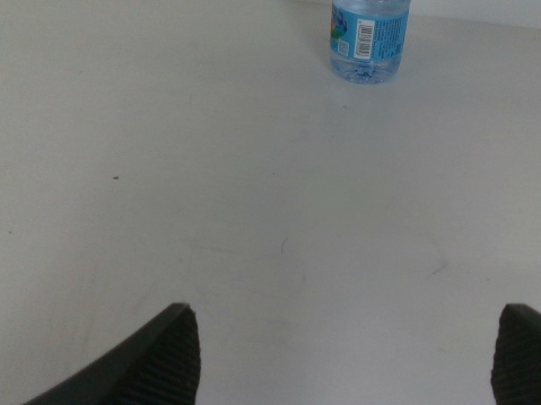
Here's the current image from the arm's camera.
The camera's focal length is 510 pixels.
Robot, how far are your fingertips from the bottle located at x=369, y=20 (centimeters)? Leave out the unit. 36.7
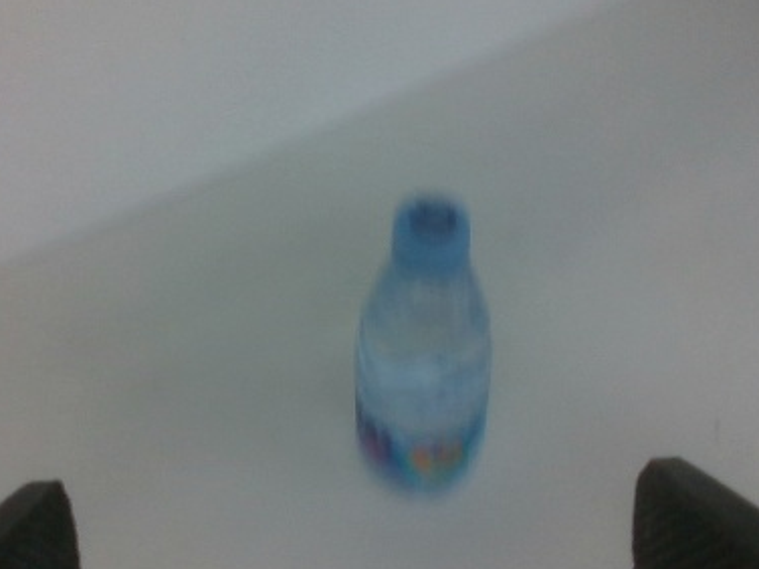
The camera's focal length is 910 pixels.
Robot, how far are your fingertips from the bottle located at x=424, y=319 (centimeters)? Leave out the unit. 26.4
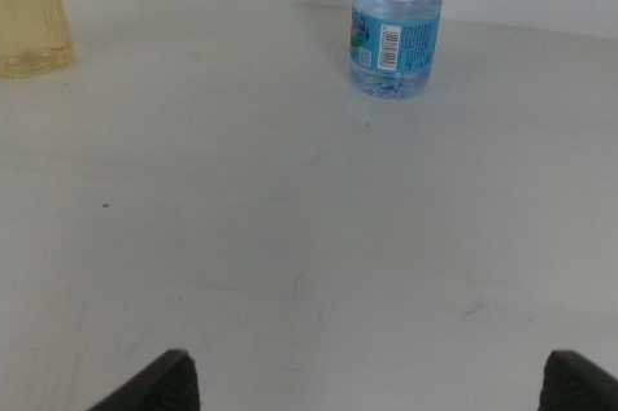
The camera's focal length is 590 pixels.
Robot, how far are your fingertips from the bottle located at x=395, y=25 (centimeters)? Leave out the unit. 36.6
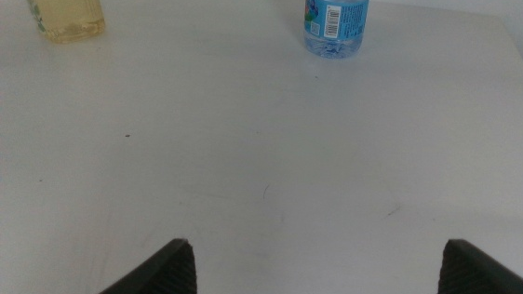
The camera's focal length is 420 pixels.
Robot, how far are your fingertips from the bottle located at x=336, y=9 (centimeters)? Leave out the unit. 36.6
